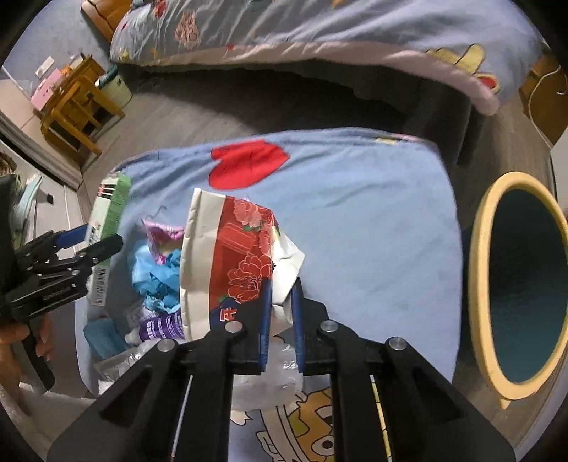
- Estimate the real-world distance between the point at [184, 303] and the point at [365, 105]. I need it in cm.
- 65.0 centimeters.
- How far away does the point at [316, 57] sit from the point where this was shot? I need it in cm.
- 27.2 centimeters.
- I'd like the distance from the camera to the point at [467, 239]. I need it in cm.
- 15.4 centimeters.
